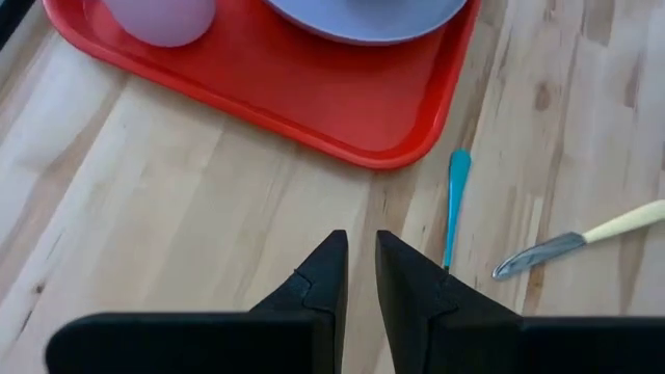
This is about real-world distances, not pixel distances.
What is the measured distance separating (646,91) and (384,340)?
1.355 feet

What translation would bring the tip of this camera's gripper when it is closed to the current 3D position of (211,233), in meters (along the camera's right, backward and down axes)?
(-0.109, -0.162, 0.016)

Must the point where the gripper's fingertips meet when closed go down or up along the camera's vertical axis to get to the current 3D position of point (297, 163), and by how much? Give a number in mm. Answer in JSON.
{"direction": "up", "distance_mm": 42}

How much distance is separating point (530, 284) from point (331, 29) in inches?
11.91

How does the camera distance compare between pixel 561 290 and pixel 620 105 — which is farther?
pixel 620 105

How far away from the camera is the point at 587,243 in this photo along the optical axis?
33.2 cm

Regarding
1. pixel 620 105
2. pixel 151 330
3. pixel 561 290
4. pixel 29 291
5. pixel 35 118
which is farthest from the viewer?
pixel 620 105

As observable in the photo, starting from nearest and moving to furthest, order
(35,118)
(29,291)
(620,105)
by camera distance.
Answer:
(29,291) < (35,118) < (620,105)

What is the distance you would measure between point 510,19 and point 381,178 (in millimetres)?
244

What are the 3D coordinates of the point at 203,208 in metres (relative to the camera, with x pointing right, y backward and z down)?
(-0.107, -0.274, 0.015)

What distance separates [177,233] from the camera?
10.49 inches

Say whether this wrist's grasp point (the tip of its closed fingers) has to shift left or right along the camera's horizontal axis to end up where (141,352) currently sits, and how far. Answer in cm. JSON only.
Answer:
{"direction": "left", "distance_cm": 3.1}

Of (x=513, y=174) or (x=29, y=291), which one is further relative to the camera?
(x=513, y=174)

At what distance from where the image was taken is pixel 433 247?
30.3 cm

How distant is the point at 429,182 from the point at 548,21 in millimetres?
250

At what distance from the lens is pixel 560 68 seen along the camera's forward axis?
1.214ft

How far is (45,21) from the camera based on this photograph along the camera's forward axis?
278 mm

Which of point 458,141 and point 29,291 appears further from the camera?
point 458,141

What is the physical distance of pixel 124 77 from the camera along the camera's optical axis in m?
0.282

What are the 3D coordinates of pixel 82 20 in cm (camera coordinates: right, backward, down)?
(-21.0, -27.8, -14.2)

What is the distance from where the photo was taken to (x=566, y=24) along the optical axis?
1.261 feet

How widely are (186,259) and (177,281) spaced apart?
1.8 cm

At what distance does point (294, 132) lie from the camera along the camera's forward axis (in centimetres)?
27.7

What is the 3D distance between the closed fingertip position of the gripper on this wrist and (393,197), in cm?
20.1

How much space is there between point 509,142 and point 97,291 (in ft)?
1.265

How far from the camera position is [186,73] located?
0.289m

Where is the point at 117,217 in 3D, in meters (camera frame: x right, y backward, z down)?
(-0.169, -0.261, 0.021)
